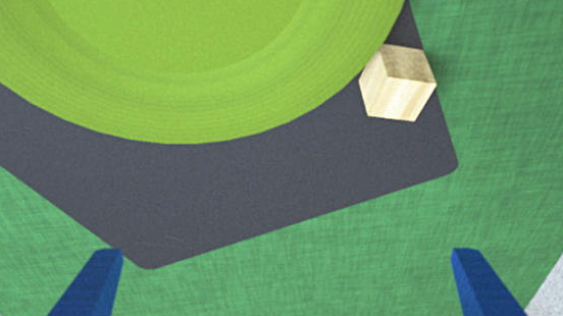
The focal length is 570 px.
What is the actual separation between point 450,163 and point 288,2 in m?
0.202

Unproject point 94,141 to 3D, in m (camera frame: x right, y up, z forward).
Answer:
(-0.126, 0.011, 0.382)

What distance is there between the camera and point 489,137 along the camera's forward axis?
41.9 centimetres

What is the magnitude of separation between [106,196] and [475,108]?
0.907 feet

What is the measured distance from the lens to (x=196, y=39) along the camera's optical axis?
0.321 m

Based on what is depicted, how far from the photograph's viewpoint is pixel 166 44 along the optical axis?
0.322 metres

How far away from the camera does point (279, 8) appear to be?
0.311 metres

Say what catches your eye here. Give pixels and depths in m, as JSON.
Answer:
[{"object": "block", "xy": [397, 83], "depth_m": 0.325}]

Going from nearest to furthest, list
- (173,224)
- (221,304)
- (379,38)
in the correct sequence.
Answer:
(379,38) < (173,224) < (221,304)

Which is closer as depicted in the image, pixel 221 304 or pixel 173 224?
pixel 173 224

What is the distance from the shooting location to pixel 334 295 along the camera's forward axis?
1.939ft

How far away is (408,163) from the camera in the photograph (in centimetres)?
43.3

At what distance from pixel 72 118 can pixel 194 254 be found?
19.9cm

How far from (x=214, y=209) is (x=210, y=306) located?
172 mm

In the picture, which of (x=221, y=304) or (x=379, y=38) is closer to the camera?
(x=379, y=38)

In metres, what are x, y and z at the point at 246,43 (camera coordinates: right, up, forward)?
(-0.020, 0.066, 0.327)

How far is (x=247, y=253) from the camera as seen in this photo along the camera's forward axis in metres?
0.511

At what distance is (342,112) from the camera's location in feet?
1.258
